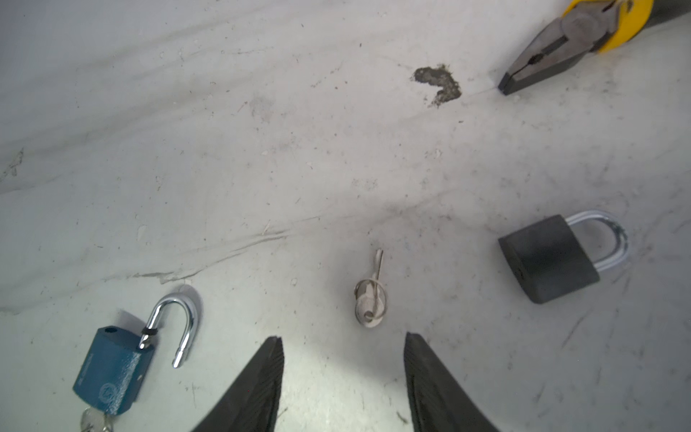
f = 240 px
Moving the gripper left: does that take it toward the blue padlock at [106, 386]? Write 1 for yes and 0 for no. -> 1
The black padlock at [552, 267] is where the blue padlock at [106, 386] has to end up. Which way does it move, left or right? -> right
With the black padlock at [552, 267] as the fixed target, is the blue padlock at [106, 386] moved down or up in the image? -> up
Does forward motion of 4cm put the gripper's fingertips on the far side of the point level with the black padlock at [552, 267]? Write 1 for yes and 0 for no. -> 1
